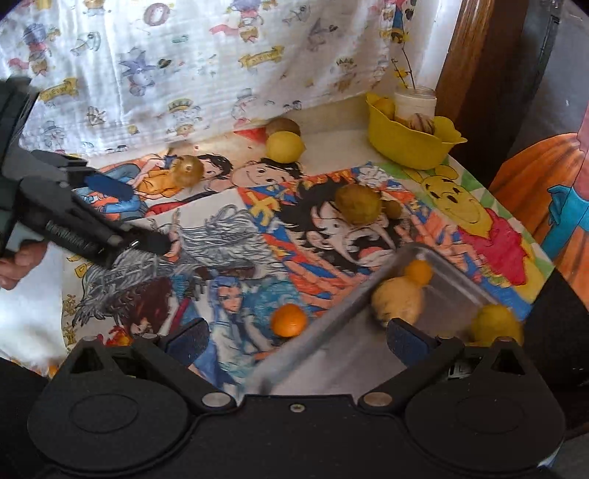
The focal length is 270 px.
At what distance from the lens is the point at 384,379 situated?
229 millimetres

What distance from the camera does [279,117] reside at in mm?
463

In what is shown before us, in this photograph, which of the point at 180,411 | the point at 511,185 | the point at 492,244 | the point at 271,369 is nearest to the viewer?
the point at 180,411

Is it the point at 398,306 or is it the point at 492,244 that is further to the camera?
the point at 492,244

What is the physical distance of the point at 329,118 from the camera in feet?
1.746

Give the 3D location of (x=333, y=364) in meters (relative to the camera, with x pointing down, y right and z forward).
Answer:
(0.102, 0.033, 0.235)

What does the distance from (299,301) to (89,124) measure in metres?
0.376

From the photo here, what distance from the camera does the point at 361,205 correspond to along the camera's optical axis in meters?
0.335

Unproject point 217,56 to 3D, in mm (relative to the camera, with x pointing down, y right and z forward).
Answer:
(-275, -112, 301)

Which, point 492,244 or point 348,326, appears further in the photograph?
point 492,244

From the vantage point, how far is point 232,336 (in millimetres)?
241

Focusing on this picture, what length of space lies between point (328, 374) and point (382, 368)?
0.053 metres

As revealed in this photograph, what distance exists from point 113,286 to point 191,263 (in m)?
0.092

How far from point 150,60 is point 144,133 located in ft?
0.369

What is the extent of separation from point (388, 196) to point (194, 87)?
0.344 metres

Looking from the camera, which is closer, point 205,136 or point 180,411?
point 180,411

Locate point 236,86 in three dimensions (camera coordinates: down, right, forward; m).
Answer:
(-0.252, -0.093, 0.354)

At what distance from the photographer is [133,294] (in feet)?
0.776

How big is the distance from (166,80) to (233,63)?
0.100 meters

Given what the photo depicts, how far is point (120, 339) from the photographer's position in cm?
20.3

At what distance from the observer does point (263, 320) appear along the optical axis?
256mm

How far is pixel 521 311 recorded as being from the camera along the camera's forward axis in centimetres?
27.4

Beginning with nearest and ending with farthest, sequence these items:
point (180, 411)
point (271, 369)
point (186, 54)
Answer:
point (180, 411)
point (271, 369)
point (186, 54)
